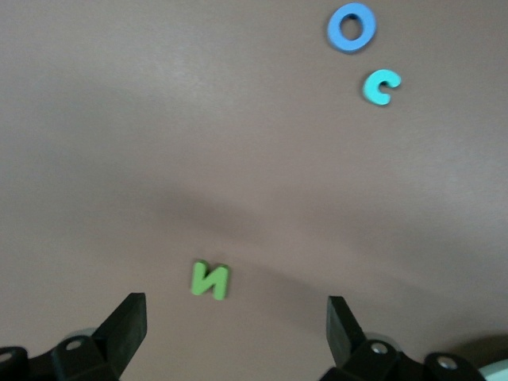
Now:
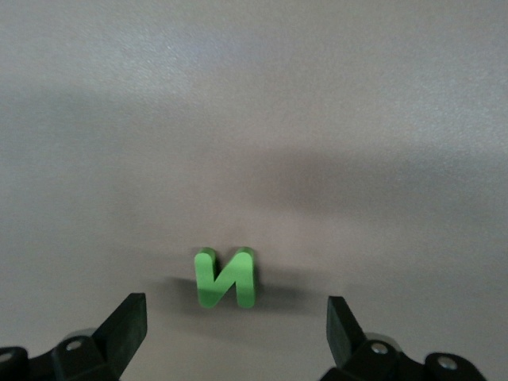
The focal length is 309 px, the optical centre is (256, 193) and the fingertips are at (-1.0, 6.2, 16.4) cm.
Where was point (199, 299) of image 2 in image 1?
[192, 289]
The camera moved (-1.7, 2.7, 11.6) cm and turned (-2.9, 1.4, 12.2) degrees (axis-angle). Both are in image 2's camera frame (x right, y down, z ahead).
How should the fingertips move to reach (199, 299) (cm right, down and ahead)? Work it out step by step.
Same point in image 1: (192, 289)
Lens distortion: small
With the camera's turn undone = (192, 289) rotated by (2.9, -1.4, -12.2) degrees = (205, 285)
Disparity in y = 285 - 299 = -14 px
Pixels from centre = 285 - 193 = 92 px
Depth = (focal length · move down - pixels from centre · move ahead) / disparity = (309 · 2.7 - 92 · 11.6) / (-14) = (834.3 - 1067.2) / (-14) = -232.9 / (-14) = 16.6 cm
Right of the camera = (x - centre x) · depth / focal length = (199 - 256) · 16.6 / 309 = -3.1 cm
Down from the camera = (y - centre y) · depth / focal length = (299 - 193) · 16.6 / 309 = 5.7 cm
Offset = (right, down, depth) - fingertips = (-3.1, 5.7, 16.6) - (-1.0, 6.2, 16.4) = (-2.1, -0.5, 0.2) cm
Between the fingers? maybe
